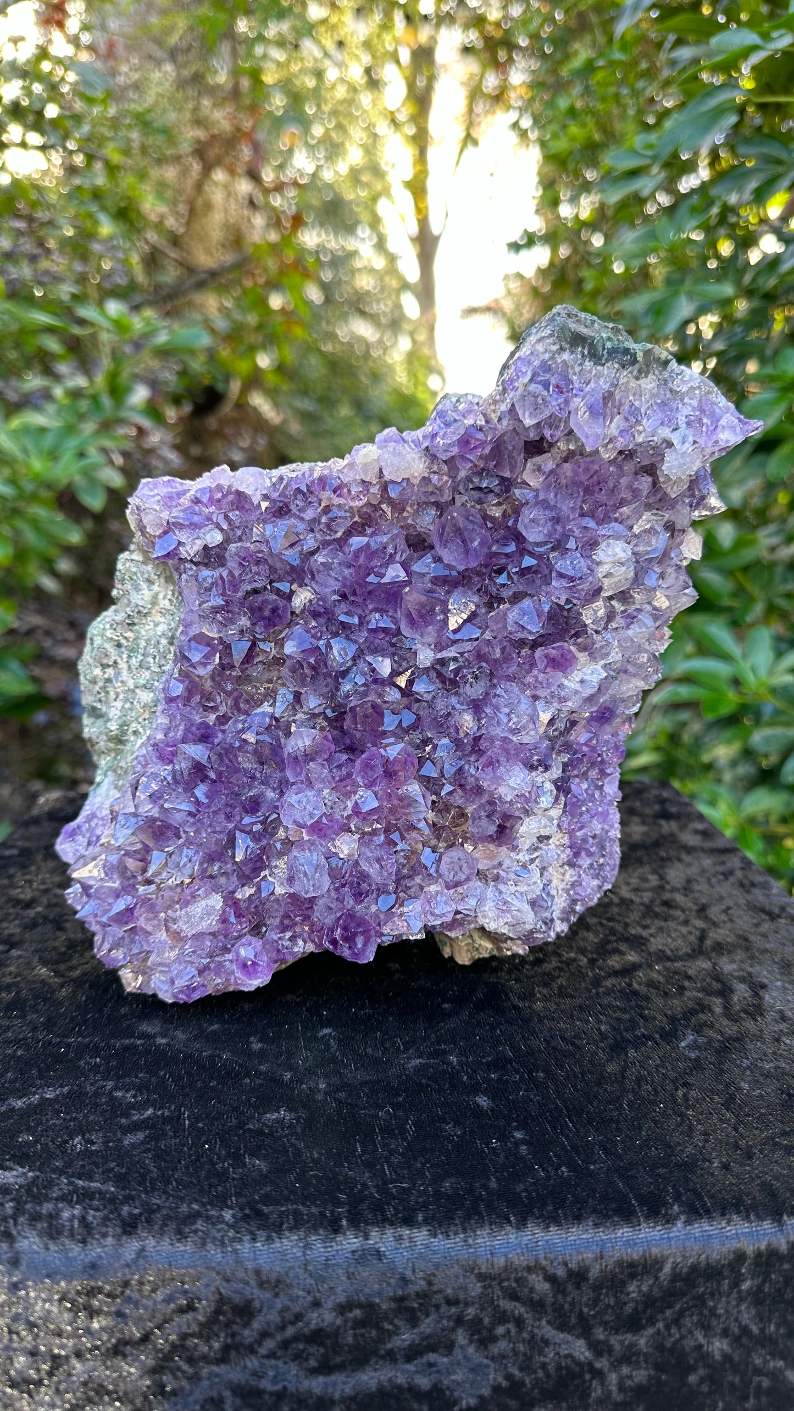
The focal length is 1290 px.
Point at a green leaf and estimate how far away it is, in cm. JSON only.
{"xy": [700, 122], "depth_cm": 116.5}
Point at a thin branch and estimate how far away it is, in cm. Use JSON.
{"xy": [189, 284], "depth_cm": 205.0}
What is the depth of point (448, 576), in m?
1.03
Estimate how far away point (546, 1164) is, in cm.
92.2
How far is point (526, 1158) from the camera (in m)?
0.93
